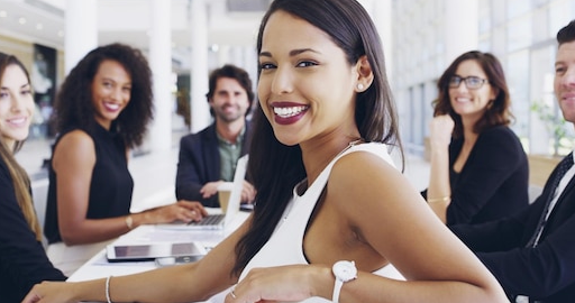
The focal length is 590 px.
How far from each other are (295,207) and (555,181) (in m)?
1.20

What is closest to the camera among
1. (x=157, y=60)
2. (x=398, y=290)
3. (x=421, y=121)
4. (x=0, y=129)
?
(x=398, y=290)

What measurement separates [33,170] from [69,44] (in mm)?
3462

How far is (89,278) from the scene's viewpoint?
156cm

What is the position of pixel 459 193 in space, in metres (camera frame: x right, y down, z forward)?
(0.76, 0.18, 2.56)

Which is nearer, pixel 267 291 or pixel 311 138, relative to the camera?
pixel 267 291

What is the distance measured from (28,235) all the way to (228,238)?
2.41ft

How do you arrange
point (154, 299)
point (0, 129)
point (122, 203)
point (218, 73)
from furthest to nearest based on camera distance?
point (218, 73)
point (122, 203)
point (0, 129)
point (154, 299)

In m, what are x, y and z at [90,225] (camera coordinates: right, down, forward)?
(-0.81, 0.30, 2.43)

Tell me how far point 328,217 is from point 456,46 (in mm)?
6943

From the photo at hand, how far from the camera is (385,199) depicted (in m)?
0.90

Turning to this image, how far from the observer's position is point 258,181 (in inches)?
54.8

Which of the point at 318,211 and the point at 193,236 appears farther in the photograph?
the point at 193,236

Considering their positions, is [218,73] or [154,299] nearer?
[154,299]

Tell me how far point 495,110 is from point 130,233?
5.85 feet

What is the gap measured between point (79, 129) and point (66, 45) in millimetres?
4710

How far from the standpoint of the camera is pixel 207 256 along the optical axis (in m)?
1.43

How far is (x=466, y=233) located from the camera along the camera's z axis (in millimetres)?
2083

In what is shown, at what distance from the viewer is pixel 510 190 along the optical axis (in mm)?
2597

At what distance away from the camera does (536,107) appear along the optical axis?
8003mm

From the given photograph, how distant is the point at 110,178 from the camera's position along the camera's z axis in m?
2.60

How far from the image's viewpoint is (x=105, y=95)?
2.78 meters

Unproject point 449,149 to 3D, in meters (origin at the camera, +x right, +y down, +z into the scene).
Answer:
(0.86, -0.01, 3.10)
